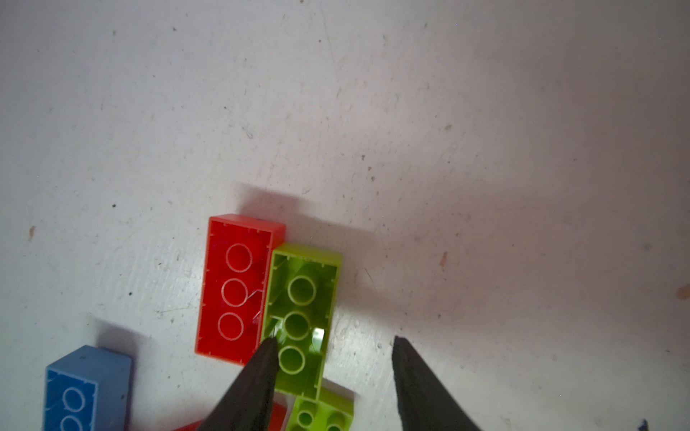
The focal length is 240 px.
With respect to the fingertips, the upturned green brick located at (x=302, y=317) shows up on the left side of the frame.
Horizontal centring requires the red brick located at (x=235, y=287) to move toward the right.
